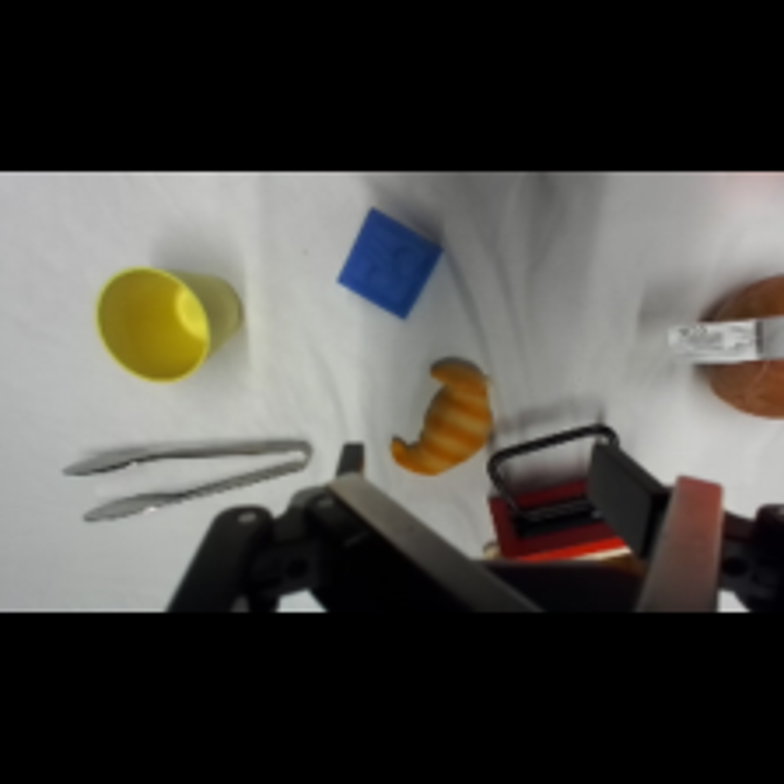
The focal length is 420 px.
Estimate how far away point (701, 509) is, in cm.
9.8
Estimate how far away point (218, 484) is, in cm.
41.7
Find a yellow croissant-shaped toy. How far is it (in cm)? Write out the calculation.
Location: (460, 421)
Endpoints: (422, 473), (477, 371)
Size in the image = sqrt((477 - 422)^2 + (473 - 371)^2) = 116 px
Actual size: about 10.2 cm
Distance from the camera = focal length * actual size / size in the image = 420 * 10.2 / 116 = 36.9 cm
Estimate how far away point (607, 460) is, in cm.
13.5
